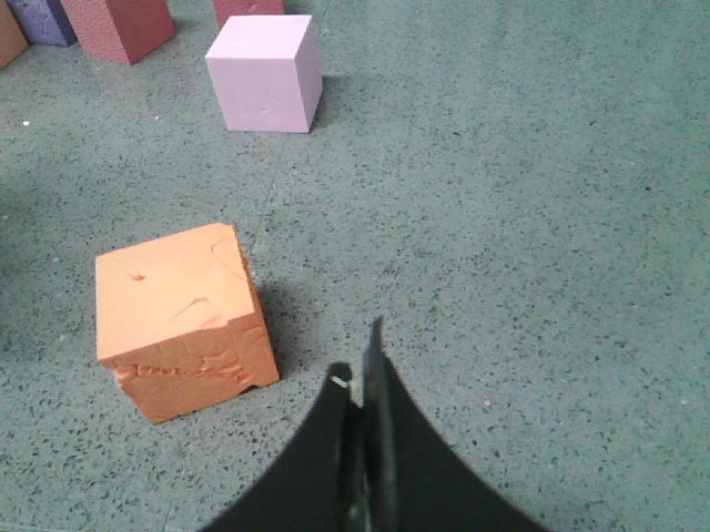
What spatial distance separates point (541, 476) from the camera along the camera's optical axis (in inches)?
9.09

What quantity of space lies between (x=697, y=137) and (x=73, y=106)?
469 mm

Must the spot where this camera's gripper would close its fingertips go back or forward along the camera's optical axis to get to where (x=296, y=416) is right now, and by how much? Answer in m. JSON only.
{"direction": "forward", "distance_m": 0.140}

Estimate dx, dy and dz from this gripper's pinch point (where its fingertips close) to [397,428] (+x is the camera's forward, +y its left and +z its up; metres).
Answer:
(-0.031, -0.004, 0.005)

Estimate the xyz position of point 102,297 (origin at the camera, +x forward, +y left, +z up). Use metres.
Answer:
(0.237, 0.107, -0.019)

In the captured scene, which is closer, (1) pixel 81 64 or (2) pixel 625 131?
(2) pixel 625 131

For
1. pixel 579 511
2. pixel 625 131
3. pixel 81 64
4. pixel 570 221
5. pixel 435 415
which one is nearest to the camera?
pixel 579 511

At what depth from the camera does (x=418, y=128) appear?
1.305 feet

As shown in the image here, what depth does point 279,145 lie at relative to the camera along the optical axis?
15.62 inches

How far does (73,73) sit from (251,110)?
20.6 cm

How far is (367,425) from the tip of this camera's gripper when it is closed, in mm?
22

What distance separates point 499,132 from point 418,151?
0.197ft

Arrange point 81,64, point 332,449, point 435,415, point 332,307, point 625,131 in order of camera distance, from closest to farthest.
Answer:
1. point 332,449
2. point 435,415
3. point 332,307
4. point 625,131
5. point 81,64

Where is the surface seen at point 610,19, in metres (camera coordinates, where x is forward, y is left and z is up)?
(0.479, -0.225, 0.203)

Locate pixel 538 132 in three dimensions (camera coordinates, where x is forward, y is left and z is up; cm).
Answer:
(38.3, -13.1, 8.4)

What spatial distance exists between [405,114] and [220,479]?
11.12 inches

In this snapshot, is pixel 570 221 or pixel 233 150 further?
pixel 233 150

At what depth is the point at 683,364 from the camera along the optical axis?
0.260 m

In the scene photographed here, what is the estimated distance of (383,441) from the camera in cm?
8.3

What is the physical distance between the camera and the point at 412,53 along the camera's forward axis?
18.42 inches

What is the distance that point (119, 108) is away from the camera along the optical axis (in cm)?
44.7

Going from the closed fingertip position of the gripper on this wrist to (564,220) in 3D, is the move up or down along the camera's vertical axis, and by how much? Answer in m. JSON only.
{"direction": "up", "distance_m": 0.052}

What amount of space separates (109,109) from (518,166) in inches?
12.74

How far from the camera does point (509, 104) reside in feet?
1.338

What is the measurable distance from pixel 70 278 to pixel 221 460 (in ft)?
0.510

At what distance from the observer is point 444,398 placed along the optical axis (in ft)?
0.843

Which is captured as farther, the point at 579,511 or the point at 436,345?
the point at 436,345
